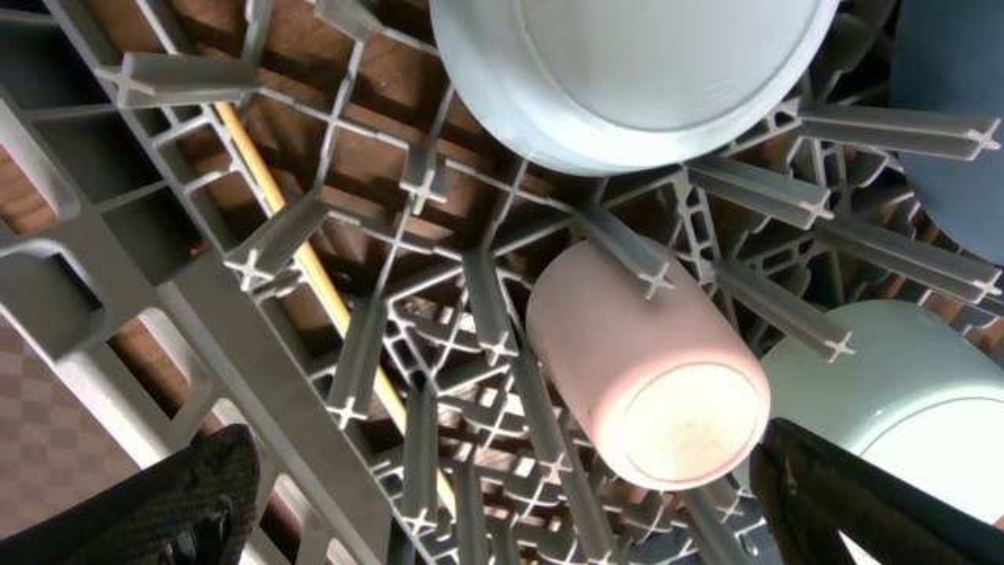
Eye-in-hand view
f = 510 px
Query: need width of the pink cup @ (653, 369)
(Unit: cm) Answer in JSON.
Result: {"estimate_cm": 5.8}
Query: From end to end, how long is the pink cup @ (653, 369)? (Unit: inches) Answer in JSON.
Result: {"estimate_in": 3.9}
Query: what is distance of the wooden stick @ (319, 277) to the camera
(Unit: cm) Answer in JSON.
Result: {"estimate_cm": 22.0}
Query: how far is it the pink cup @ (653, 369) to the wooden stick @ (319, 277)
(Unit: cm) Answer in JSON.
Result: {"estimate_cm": 14.4}
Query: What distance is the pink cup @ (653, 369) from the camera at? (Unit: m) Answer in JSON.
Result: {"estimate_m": 0.150}
